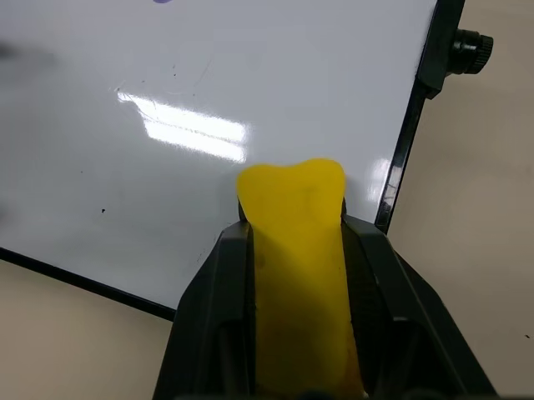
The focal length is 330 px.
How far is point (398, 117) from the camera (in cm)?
11.0
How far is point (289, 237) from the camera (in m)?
0.091
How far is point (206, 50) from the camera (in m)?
0.117
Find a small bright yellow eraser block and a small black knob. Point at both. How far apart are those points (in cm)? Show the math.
Small bright yellow eraser block: pixel (289, 203), depth ≈ 9.5 cm
Small black knob: pixel (471, 47), depth ≈ 11.0 cm
Offset across the image ≈ 8.2 cm
Depth offset = 11.0 - 9.5 = 1.5 cm
Distance = sqrt(offset across the image^2 + depth offset^2) = sqrt(8.2^2 + 1.5^2) = 8.3 cm
